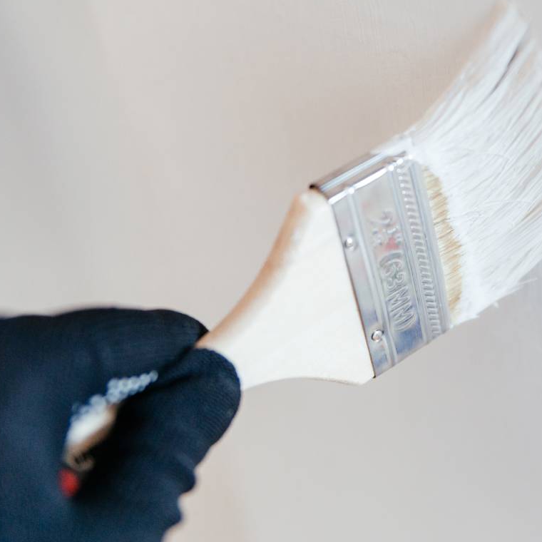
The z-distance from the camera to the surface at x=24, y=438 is 14.5 inches.
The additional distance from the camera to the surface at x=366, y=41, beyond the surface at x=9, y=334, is 2.4 inches.
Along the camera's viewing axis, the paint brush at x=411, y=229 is 15.9 inches out.
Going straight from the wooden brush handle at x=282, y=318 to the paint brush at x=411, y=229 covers 1.9 inches.
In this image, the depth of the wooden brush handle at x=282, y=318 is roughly 15.8 inches.
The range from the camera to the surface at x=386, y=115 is 17.7 inches.
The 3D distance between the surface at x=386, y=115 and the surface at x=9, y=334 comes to 6.0 inches.
